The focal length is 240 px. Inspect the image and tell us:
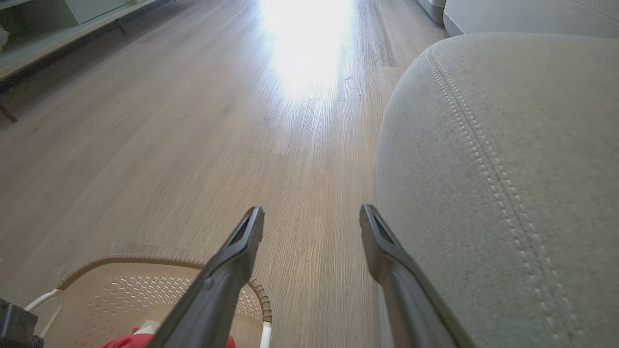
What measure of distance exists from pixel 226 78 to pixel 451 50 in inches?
36.94

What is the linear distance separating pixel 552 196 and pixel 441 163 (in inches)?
3.13

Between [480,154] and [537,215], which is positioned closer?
[537,215]

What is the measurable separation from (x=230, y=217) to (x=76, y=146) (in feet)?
2.125

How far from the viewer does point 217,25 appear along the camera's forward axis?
1.529 metres

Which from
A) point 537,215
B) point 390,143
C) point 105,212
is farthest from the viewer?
point 105,212

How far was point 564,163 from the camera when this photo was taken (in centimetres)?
13.5

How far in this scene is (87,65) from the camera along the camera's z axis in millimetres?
1222

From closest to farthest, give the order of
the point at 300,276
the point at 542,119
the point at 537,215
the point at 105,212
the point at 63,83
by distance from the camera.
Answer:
the point at 537,215 → the point at 542,119 → the point at 300,276 → the point at 105,212 → the point at 63,83

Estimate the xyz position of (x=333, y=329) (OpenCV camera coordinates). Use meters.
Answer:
(0.040, 0.252, 0.386)

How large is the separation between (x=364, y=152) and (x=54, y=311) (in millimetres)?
657

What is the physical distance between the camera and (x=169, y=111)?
85.6 cm

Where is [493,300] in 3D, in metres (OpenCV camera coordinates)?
(0.095, 0.065, 0.121)

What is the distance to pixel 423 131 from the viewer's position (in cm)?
24.1

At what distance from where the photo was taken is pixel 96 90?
3.317 ft

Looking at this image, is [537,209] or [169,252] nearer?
[537,209]

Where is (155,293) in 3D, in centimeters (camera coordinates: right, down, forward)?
(-22.5, 17.5, 34.7)

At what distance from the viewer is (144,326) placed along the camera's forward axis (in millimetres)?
386

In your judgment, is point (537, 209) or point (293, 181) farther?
point (293, 181)

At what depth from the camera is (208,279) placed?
0.244 feet

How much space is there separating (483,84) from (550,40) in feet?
0.437

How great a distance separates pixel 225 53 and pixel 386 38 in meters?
0.827

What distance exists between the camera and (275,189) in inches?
23.30
